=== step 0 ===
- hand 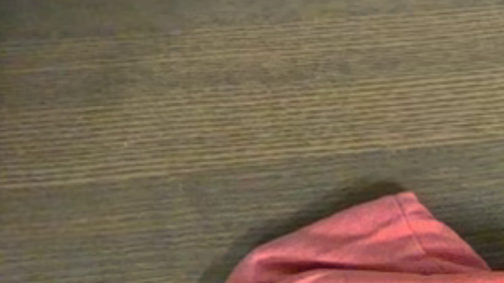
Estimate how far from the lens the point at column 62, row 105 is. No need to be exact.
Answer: about 28 cm
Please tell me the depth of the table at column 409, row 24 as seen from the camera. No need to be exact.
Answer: about 25 cm
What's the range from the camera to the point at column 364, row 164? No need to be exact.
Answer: about 25 cm
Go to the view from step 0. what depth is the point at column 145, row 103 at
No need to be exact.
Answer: about 27 cm
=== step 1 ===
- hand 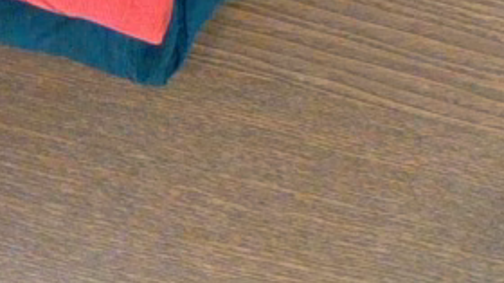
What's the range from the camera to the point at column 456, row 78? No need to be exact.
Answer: about 25 cm
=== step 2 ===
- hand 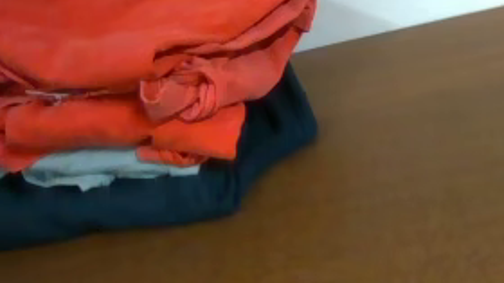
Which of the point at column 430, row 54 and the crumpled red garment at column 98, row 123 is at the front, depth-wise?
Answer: the crumpled red garment at column 98, row 123
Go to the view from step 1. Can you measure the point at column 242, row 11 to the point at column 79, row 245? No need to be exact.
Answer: about 12 cm
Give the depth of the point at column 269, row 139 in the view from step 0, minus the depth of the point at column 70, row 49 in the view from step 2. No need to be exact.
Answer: -14 cm
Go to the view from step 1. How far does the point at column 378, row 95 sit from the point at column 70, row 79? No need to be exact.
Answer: about 13 cm
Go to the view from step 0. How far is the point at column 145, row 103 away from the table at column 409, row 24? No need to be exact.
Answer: about 12 cm
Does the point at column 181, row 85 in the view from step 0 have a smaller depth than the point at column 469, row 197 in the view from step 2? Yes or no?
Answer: yes
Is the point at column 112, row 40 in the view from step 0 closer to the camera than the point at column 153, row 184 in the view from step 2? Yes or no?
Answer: yes
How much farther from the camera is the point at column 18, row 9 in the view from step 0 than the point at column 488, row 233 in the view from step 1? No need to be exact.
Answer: 5 cm
